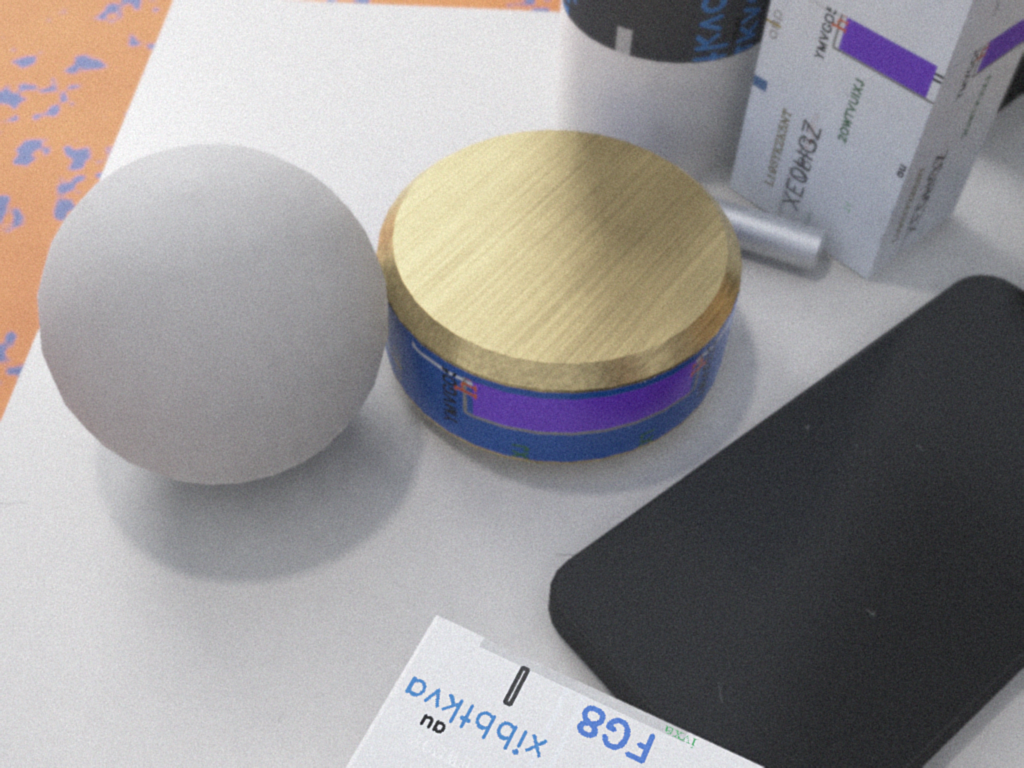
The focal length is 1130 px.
**What distance separates the can at pixel x=557, y=295 from the camera? Measure in m.**
About 0.248 meters.

**How far do you reckon the ball at pixel x=213, y=313 is from the can at pixel x=557, y=295? Measure in m.**
0.077 meters

**How far away does the surface at x=1014, y=133 sit from the point where this was shot? Measure in m.**
Its depth is about 0.343 meters.

**How far into the scene is the ball at pixel x=213, y=313, counting from the camera? Measure in m.**
It's about 0.206 meters away.

**Of the two, the surface at x=162, y=311 and the surface at x=865, y=15, which is closest to the camera?**
The surface at x=162, y=311 is the nearer one.

**Please report the distance between the lens and the surface at x=115, y=548. Measure in m.**
Approximately 0.246 meters.

**the surface at x=704, y=122 or the surface at x=467, y=380 nearer to camera**
That's the surface at x=467, y=380.

**camera to the surface at x=847, y=233 distance pls
Measure in m.**
Its depth is about 0.298 meters.

